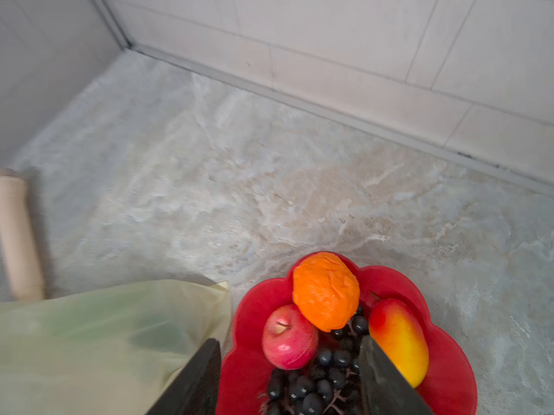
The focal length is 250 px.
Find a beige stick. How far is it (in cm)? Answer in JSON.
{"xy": [3, 186], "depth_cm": 40.5}
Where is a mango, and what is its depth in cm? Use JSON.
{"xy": [395, 330], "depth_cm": 25.9}
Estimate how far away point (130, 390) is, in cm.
30.8
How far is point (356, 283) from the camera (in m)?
0.271
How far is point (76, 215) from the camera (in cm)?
42.3
